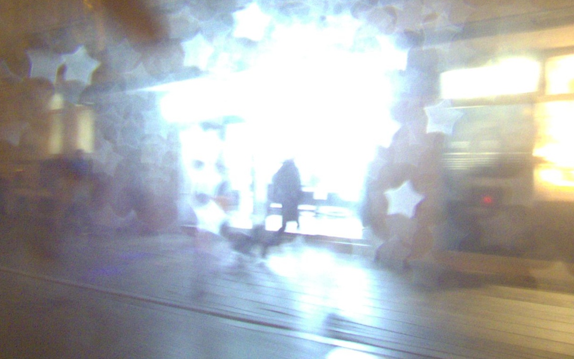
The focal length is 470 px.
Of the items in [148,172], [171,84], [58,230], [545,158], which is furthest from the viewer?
[148,172]

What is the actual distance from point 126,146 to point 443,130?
7.62 metres

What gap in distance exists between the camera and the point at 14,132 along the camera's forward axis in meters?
14.0

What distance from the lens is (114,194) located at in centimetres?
1120

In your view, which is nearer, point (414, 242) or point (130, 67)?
point (414, 242)

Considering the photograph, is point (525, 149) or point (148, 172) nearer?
point (525, 149)

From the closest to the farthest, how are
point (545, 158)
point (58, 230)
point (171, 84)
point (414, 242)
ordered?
point (545, 158) → point (414, 242) → point (171, 84) → point (58, 230)

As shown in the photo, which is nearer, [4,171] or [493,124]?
[493,124]

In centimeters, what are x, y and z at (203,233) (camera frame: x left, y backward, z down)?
(176, -973, 108)

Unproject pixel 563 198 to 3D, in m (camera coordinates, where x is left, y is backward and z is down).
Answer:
(-3.55, -6.53, 0.22)

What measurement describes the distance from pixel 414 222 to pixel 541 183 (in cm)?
176

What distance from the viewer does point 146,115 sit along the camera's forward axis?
416 inches

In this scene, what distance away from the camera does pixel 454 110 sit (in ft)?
23.6

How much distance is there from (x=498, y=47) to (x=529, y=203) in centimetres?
208

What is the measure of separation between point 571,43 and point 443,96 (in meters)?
1.64

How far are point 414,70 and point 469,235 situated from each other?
99.0 inches

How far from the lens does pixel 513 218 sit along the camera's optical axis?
6.80 meters

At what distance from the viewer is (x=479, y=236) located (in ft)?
23.0

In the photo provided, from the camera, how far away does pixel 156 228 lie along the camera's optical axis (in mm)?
10365

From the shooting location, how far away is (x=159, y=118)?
34.0 ft

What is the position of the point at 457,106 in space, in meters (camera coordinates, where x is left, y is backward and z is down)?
(-2.49, -7.21, -1.04)

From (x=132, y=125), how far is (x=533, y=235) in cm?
830

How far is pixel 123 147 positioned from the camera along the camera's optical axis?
11.4 metres
